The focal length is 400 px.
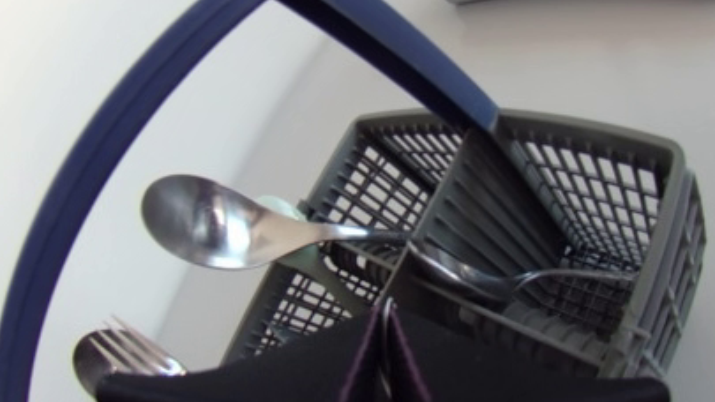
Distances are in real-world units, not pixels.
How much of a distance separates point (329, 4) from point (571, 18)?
11.44 inches

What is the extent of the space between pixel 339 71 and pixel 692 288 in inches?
20.02

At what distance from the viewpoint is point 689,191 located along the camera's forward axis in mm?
74

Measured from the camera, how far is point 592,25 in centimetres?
26.0

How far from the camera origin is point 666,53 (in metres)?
0.201

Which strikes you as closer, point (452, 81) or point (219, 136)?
point (452, 81)

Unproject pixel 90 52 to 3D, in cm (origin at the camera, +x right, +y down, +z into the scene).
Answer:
(-39.7, -22.2, 46.7)

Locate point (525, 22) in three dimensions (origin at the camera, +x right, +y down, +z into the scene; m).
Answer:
(0.152, -0.167, 0.320)

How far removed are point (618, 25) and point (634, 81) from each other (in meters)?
0.065

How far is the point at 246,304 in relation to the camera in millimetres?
420

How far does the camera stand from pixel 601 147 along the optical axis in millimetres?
98

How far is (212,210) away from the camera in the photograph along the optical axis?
15.0 cm

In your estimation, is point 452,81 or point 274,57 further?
point 274,57

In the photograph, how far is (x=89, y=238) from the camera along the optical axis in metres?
0.516

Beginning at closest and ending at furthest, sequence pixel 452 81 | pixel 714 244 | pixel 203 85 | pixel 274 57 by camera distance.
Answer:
1. pixel 452 81
2. pixel 714 244
3. pixel 203 85
4. pixel 274 57

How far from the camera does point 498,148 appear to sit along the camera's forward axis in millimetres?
131

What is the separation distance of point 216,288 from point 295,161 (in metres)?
0.195
